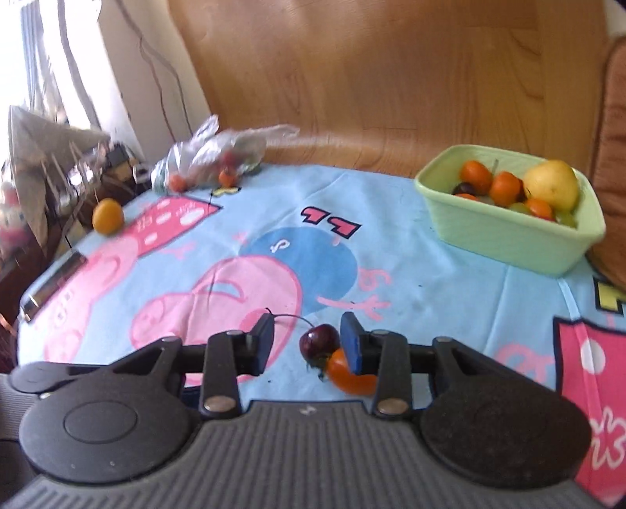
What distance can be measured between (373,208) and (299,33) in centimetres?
29.9

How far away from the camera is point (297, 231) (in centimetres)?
30.1

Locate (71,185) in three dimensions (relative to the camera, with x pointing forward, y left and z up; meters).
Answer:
(0.609, 0.669, 0.189)

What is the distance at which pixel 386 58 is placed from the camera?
30.5cm

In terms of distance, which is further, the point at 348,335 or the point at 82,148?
the point at 82,148

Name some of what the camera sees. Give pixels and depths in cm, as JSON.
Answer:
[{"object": "cartoon-pig tablecloth", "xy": [274, 251], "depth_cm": 28.1}]

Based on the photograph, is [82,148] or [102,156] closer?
[82,148]

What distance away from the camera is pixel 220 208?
395 millimetres

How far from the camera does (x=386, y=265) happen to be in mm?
231

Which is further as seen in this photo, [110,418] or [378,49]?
[378,49]

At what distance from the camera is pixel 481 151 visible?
288 millimetres

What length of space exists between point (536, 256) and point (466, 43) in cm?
24.4

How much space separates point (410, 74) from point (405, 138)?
97 mm

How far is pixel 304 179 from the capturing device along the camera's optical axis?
0.405 meters

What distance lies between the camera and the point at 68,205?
0.582 metres

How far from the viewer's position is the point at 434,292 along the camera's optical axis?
196mm

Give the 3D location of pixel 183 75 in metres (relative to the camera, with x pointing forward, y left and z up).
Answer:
(0.592, 0.314, 0.447)

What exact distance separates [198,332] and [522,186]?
1.123ft
